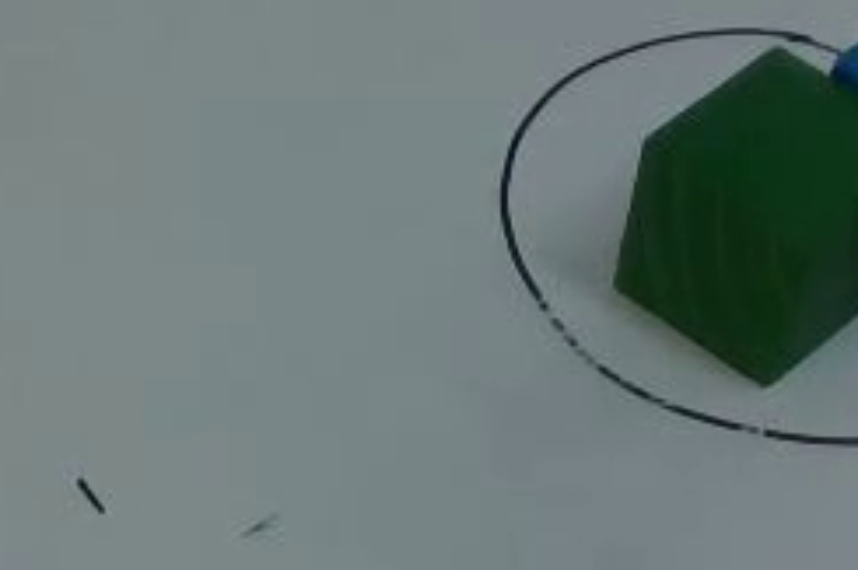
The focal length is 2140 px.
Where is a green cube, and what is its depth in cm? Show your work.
Location: (786, 190)
Endpoints: (695, 341), (840, 90)
Size in pixels = √((840 - 695)² + (341 - 90)²) = 290 px
Physical size ≈ 6.6 cm
Distance = focal length · physical size / size in pixels = 2140 · 6.6 / 290 = 48.7 cm
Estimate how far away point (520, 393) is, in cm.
51.6
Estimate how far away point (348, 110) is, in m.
0.585
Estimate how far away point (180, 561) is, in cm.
48.5
